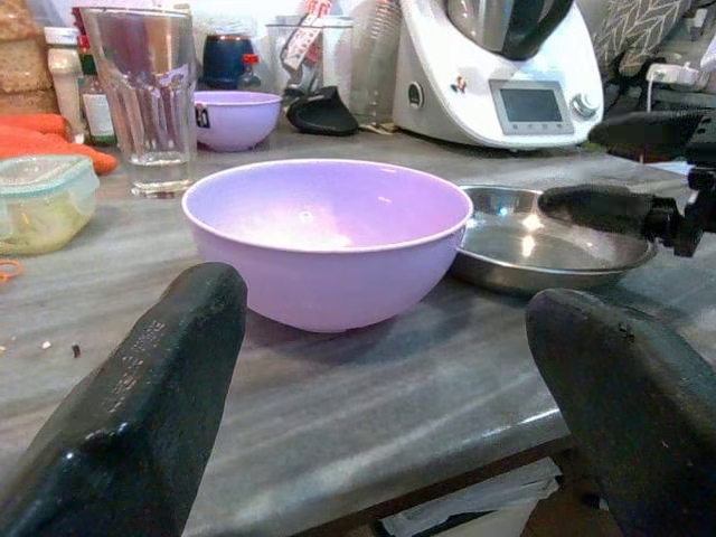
Operator: distance from camera to the surface at x=81, y=217? Answer in a sentence.
Robot: The z-distance from the camera to the surface at x=81, y=217 is 315 mm.
Operator: Where along the depth axis is the surface at x=290, y=465, counting from the camera? Answer in a sentence.
Robot: The surface at x=290, y=465 lies at roughly 158 mm from the camera.
Operator: Quick one: depth of the surface at x=242, y=395? Answer in a sentence.
Robot: The image puts the surface at x=242, y=395 at a depth of 187 mm.
Operator: Where along the depth axis is the surface at x=235, y=460, counting from the camera? Answer in a sentence.
Robot: The surface at x=235, y=460 lies at roughly 158 mm from the camera.
Operator: Range to the surface at x=294, y=84? Answer in a sentence.
Robot: From where the picture was taken, the surface at x=294, y=84 is about 711 mm away.
